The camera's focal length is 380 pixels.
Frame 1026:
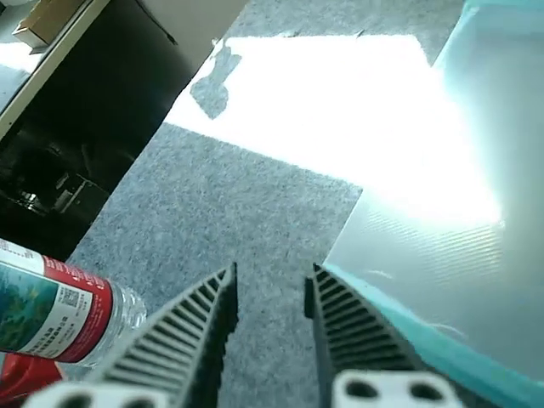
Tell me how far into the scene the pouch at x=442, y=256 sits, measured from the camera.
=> 18.7 cm
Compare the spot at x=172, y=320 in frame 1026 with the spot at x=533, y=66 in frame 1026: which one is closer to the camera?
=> the spot at x=172, y=320 in frame 1026
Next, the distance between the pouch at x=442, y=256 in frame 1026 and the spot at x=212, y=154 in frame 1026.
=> 19.2 cm
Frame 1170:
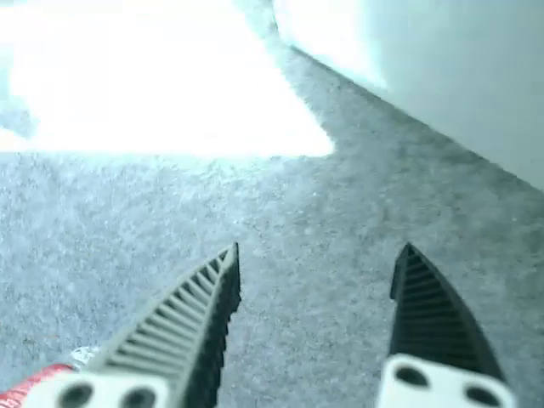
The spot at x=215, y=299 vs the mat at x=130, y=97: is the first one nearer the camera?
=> yes
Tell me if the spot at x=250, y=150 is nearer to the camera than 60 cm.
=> yes
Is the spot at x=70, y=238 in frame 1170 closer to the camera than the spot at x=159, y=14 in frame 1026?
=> yes
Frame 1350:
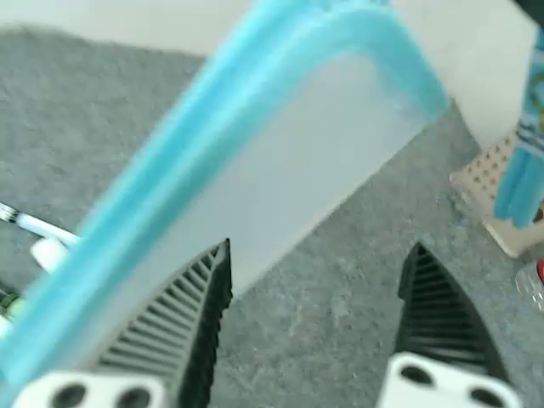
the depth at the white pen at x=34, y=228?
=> 28.9 cm
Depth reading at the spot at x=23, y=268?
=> 27.4 cm
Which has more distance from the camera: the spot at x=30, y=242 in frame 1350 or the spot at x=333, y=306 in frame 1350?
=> the spot at x=333, y=306 in frame 1350
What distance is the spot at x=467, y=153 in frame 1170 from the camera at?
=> 21.3 cm
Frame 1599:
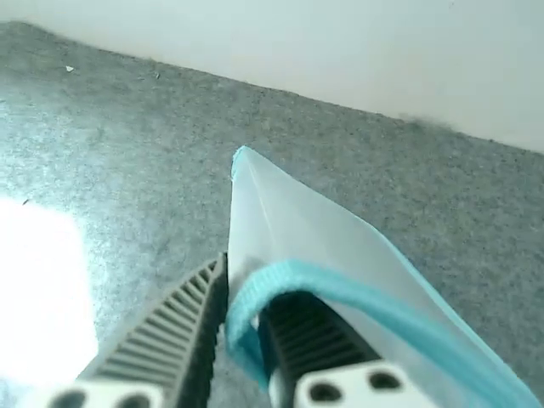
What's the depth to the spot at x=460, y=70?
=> 40.0 cm
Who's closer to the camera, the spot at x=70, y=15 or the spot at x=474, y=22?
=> the spot at x=474, y=22
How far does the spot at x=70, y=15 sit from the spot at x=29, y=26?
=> 5.3 cm
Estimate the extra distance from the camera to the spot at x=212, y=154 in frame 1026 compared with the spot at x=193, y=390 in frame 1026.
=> 23.2 cm
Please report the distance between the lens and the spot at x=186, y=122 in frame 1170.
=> 26.7 cm
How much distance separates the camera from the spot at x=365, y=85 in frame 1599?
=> 42.3 cm
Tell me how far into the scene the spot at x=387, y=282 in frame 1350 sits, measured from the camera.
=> 37.9 cm
